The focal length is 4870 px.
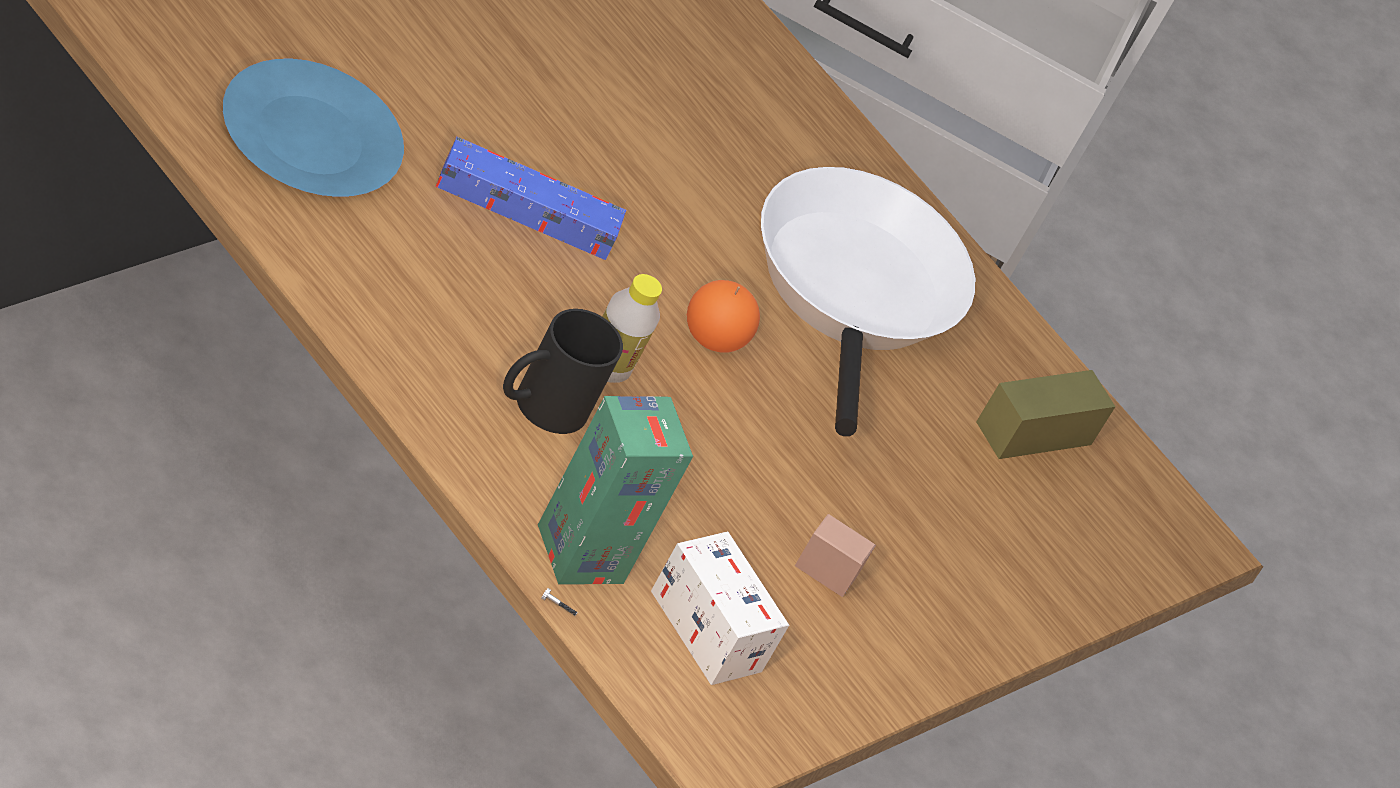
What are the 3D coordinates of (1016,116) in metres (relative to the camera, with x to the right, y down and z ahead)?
(0.375, -0.329, 5.775)

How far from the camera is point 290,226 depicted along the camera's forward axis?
483.2cm

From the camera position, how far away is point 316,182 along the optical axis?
4.87 metres

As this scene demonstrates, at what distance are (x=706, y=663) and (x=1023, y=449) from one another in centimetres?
52.6

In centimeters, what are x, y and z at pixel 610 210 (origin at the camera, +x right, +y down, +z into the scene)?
(-9.1, -18.7, 496.2)

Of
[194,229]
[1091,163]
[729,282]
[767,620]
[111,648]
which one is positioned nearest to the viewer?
[767,620]

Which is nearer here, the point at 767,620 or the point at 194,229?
the point at 767,620

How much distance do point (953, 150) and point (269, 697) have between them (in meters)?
1.04

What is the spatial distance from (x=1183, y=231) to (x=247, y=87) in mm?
2165

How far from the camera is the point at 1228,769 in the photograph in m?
6.09

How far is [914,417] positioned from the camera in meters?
4.97

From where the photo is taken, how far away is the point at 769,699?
4638mm

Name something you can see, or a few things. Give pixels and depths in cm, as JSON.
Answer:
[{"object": "box", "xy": [531, 198], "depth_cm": 493.1}, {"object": "block", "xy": [1045, 414], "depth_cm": 495.5}]

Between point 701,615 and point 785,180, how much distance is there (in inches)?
25.15

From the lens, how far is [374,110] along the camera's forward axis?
497.0 cm

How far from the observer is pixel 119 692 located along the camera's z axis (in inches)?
217.85

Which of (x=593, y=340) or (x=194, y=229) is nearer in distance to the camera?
(x=593, y=340)

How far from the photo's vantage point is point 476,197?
494.3cm
